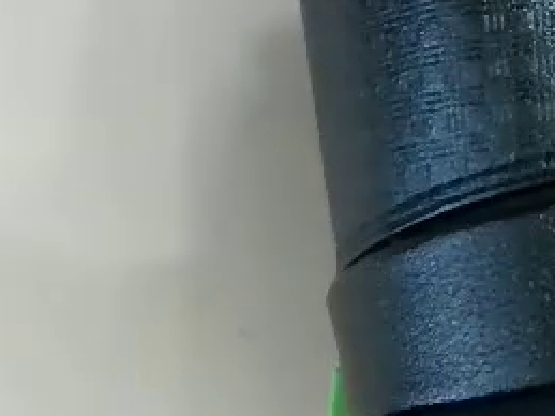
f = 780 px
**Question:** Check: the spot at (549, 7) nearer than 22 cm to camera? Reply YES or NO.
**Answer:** YES.

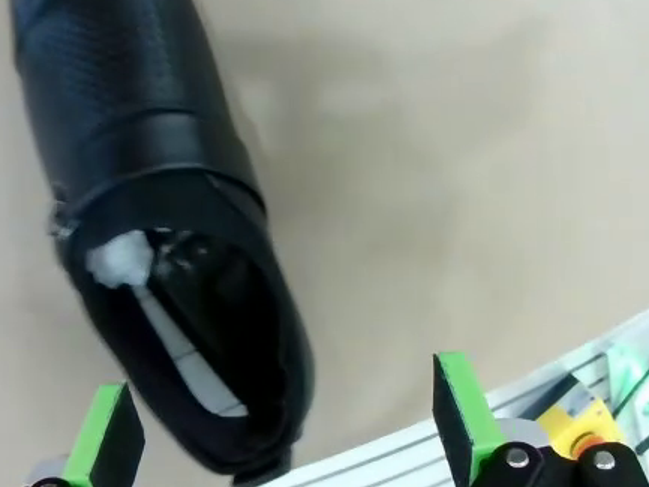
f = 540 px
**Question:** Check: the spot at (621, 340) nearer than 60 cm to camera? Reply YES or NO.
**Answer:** YES.

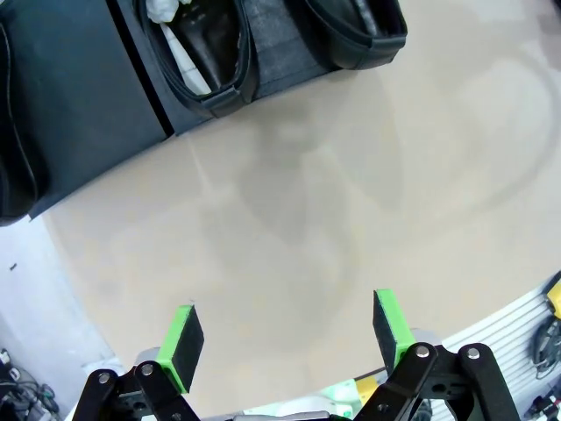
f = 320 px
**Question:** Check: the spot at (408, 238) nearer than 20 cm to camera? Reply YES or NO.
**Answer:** NO.

